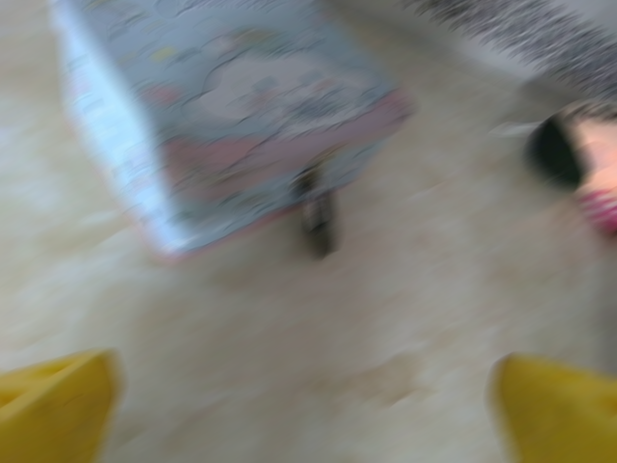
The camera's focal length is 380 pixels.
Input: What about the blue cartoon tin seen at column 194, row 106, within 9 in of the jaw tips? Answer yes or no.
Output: yes
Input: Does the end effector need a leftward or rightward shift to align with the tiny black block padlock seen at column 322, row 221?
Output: right
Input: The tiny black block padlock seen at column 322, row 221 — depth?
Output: 9.0 in
